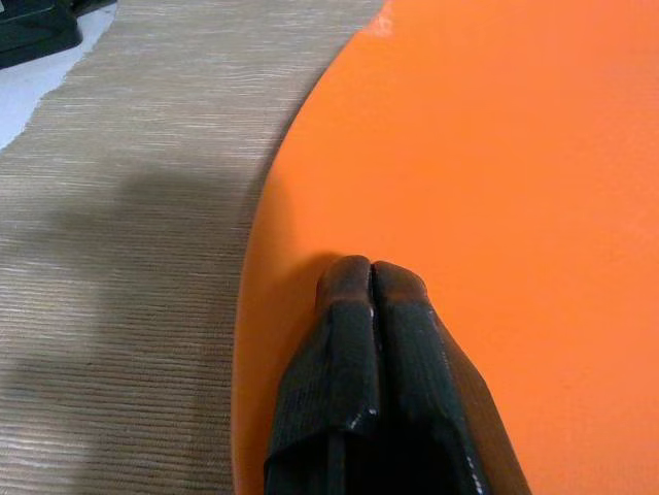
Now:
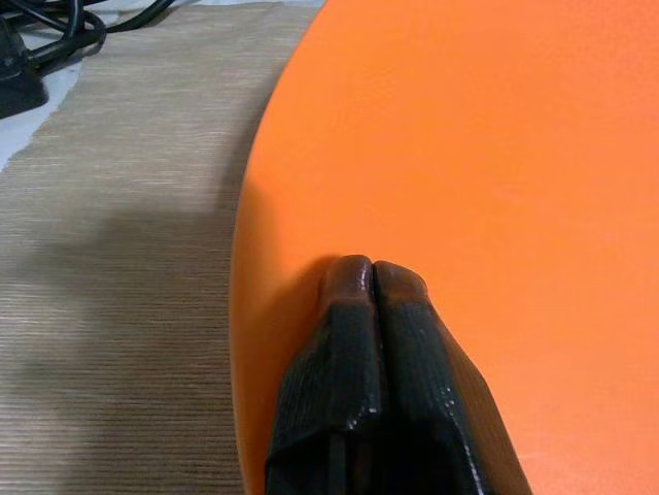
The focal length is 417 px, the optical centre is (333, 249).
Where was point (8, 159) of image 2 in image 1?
[41, 98]
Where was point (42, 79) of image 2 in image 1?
[76, 19]
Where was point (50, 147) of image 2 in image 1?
[84, 88]
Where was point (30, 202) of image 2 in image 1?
[61, 143]
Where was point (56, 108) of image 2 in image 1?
[90, 49]
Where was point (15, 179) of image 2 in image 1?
[47, 120]
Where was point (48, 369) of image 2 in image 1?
[77, 320]
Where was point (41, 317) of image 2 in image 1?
[70, 263]
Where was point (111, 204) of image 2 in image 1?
[147, 147]
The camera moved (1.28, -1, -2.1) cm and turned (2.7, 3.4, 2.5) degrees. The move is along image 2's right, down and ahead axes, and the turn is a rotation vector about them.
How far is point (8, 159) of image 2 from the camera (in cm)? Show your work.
Match in image 1: (41, 98)
Lens distortion: small
With the camera's turn undone = (41, 98) rotated by (-2.7, -3.4, -2.5) degrees = (1, 127)
Shift in y = 127 - 159 = -32 px
Pixels from centre = 127 - 249 = -122 px
Depth = (focal length * move down - pixels from centre * move ahead) / shift = (417 * (-1) - (-122) * (-2.1)) / (-32) = (-417 - 256.2) / (-32) = -673.2 / (-32) = 21.0 cm
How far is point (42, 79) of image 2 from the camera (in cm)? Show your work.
Match in image 1: (76, 19)
Lens distortion: small
With the camera's turn undone = (76, 19) rotated by (-2.7, -3.4, -2.5) degrees = (38, 48)
Shift in y = 48 - 79 = -31 px
Pixels from centre = 48 - 249 = -201 px
Depth = (focal length * move down - pixels from centre * move ahead) / shift = (417 * (-1) - (-201) * (-2.1)) / (-31) = (-417 - 422.1) / (-31) = -839.1 / (-31) = 27.1 cm
